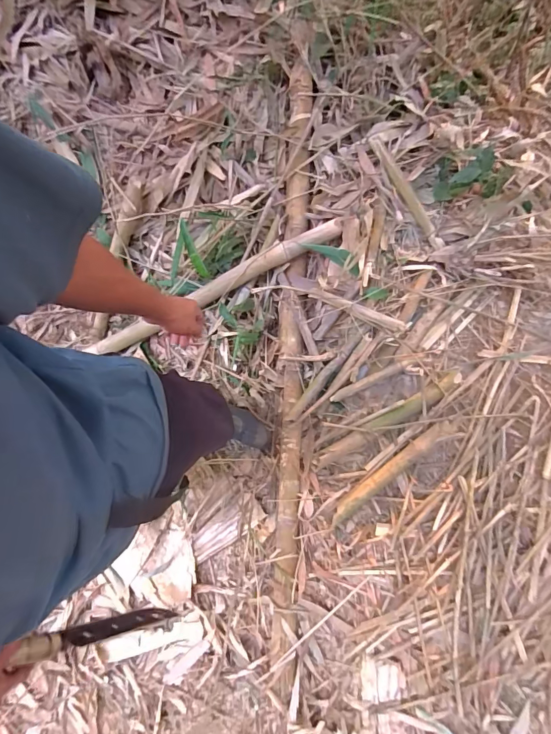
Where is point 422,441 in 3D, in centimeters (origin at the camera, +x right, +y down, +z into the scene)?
(42.2, 21.3, 113.9)

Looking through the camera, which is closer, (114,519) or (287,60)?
(114,519)

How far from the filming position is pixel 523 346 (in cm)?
119.0

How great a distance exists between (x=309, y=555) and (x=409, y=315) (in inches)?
31.45

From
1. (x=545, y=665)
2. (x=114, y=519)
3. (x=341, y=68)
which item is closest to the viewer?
(x=114, y=519)

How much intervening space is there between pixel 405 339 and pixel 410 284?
6.73 inches

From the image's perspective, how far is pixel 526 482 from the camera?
1075 mm

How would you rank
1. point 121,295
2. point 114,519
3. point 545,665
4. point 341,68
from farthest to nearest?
point 341,68
point 545,665
point 121,295
point 114,519

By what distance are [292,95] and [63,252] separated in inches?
54.56

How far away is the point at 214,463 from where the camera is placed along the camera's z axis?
4.103ft

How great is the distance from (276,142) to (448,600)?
151.6 cm

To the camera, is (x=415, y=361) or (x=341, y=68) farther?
(x=341, y=68)

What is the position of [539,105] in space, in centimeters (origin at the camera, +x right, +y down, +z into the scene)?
(114.9, -113.8, 173.0)

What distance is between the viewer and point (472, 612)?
108.7 cm

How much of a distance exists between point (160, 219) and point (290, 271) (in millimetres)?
493

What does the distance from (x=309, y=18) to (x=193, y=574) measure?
1.85 metres

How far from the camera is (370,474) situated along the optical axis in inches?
46.26

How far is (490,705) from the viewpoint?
1048mm

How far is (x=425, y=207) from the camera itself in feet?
4.30

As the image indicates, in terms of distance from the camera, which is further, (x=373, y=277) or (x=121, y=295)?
(x=373, y=277)

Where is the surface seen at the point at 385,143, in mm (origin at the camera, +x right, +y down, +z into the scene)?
(369, -750, 1334)

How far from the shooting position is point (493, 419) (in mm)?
1128

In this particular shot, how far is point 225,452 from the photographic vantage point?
53.05 inches
